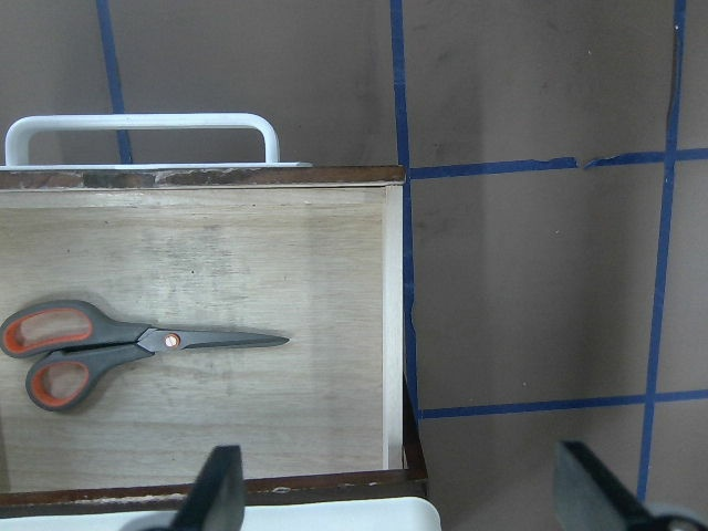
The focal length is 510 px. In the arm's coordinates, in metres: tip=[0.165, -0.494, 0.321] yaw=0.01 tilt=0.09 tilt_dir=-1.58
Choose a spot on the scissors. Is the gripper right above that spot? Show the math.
Scissors: at (86, 343)
Where the gripper would land: (374, 293)
Error right in the picture ~ -0.200 m
Error up in the picture ~ -0.029 m
Picture right, in the arm's axes = (cos(yaw), sin(yaw)) = (cos(0.01), sin(0.01)) = (1.000, 0.010)
Picture up, in the arm's axes = (-sin(yaw), cos(yaw)) = (-0.010, 1.000)
Move = error right * picture right + error up * picture up = -0.200 * (1.000, 0.010) + (-0.029) * (-0.010, 1.000) = (-0.200, -0.031) m
Goal = tip + move = (0.165, -0.494) + (-0.200, -0.031) = (-0.035, -0.525) m
Length of the move = sqrt((-0.200)**2 + (-0.031)**2) = 0.202 m
Lined up (within 0.02 m)? 0.202 >= 0.02, so no
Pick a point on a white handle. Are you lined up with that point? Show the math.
White handle: at (25, 127)
Where the gripper would land: (374, 293)
Error right in the picture ~ -0.215 m
Error up in the picture ~ 0.115 m
Picture right, in the arm's axes = (cos(yaw), sin(yaw)) = (cos(0.01), sin(0.01)) = (1.000, 0.010)
Picture up, in the arm's axes = (-sin(yaw), cos(yaw)) = (-0.010, 1.000)
Move = error right * picture right + error up * picture up = -0.215 * (1.000, 0.010) + 0.115 * (-0.010, 1.000) = (-0.216, 0.113) m
Goal = tip + move = (0.165, -0.494) + (-0.216, 0.113) = (-0.051, -0.381) m
Length of the move = sqrt((-0.216)**2 + 0.113**2) = 0.244 m
Lined up (within 0.02 m)? 0.244 >= 0.02, so no
